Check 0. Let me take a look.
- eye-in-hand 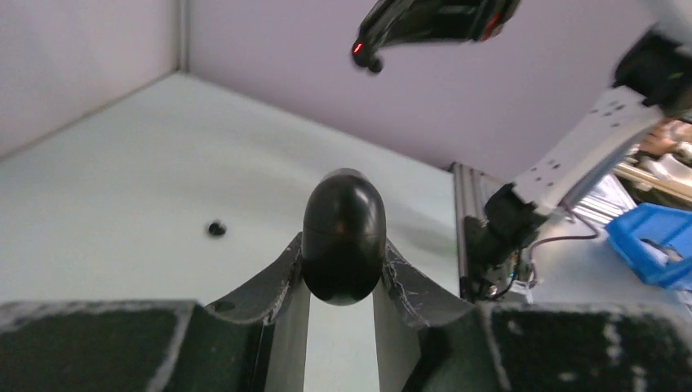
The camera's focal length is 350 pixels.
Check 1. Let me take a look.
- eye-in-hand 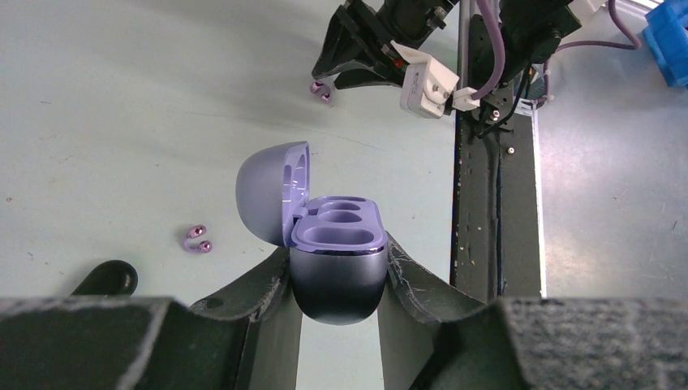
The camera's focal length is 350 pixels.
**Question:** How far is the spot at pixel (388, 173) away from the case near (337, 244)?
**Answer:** 34.1 centimetres

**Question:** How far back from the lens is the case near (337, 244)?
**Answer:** 9.8 centimetres

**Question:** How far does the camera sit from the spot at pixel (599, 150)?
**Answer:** 53.7 centimetres

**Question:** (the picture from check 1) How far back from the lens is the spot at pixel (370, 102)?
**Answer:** 46.0 centimetres

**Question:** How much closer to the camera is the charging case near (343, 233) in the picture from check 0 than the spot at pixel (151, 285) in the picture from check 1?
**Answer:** 23.7 centimetres

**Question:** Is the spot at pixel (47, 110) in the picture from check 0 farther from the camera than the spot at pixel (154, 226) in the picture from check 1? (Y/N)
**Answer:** Y

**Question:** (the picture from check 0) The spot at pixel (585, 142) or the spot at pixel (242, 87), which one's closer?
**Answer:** the spot at pixel (585, 142)

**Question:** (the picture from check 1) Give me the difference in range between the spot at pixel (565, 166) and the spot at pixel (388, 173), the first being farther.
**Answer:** 7.5 centimetres

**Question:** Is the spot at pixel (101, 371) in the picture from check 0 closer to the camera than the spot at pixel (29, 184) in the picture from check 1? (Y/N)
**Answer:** Y

